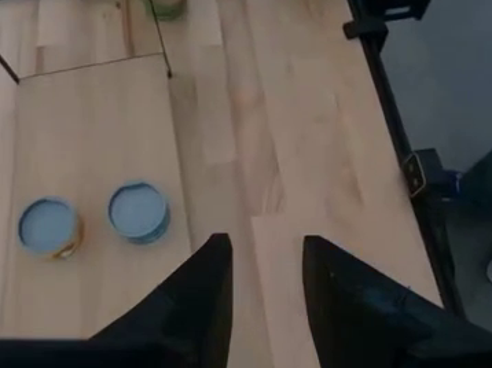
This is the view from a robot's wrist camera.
To reach the blue-topped can located at column 138, row 203, the hand has to go left.
Ignoring sideways offset, the blue-topped can located at column 138, row 203 is ahead of the fingertips along the approach axis by 35.5cm.
